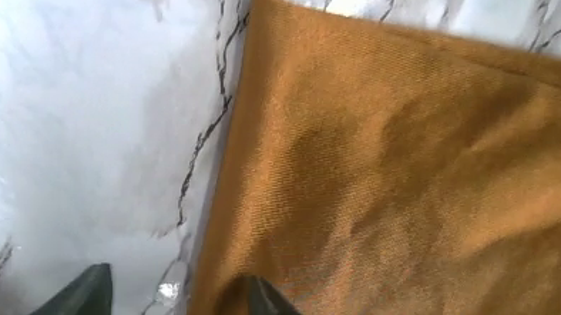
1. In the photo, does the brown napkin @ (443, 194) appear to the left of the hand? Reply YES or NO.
NO
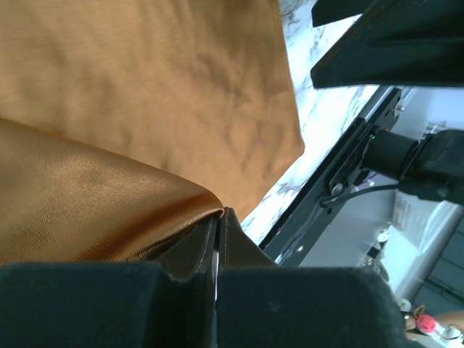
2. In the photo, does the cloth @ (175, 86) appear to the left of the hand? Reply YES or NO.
YES
